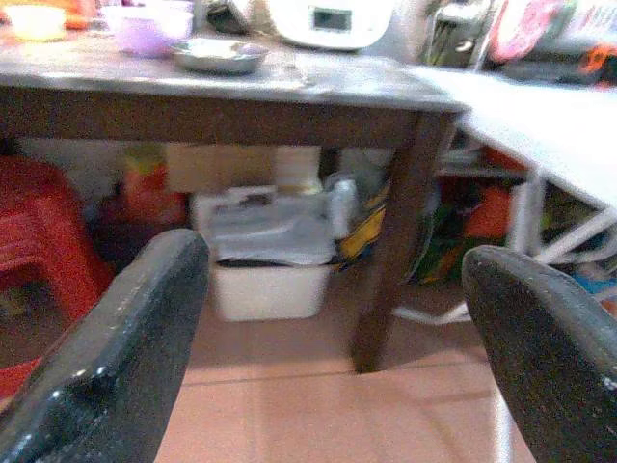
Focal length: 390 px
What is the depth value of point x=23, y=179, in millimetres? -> around 783 mm
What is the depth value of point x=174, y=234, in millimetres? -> around 92 mm
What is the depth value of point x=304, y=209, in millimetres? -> around 1155 mm
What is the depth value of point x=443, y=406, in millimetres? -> around 945 mm
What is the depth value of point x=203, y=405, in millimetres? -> around 896 mm
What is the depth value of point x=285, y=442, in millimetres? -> around 845 mm
